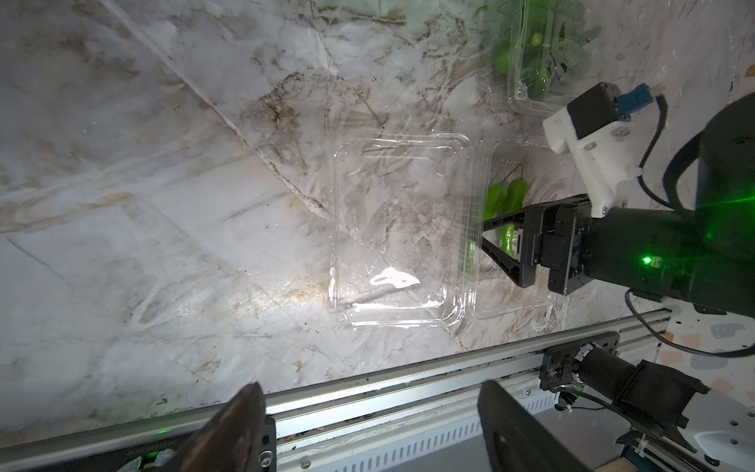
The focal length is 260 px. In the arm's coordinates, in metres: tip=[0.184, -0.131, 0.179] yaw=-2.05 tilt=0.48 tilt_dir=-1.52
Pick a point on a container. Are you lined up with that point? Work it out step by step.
Container: at (410, 187)
Going straight down, the gripper lands at: (298, 262)
Gap right in the image ≈ 0.116 m
Gap up in the image ≈ 0.061 m
Image right, in the arm's axes = (cos(yaw), sin(yaw)) = (cos(-2.05), sin(-2.05)) = (-0.461, -0.887)
Image up, in the arm's axes = (-sin(yaw), cos(yaw)) = (0.887, -0.461)
Move = gap right * image right + gap up * image up = 0.116 * (-0.461, -0.887) + 0.061 * (0.887, -0.461) = (0.001, -0.131) m
Target = tip + move = (0.184, -0.131) + (0.001, -0.131) = (0.185, -0.262) m
Distance to move = sqrt(0.001^2 + (-0.131)^2) = 0.131 m
Lined up (within 0.02 m)? 0.131 >= 0.02, so no
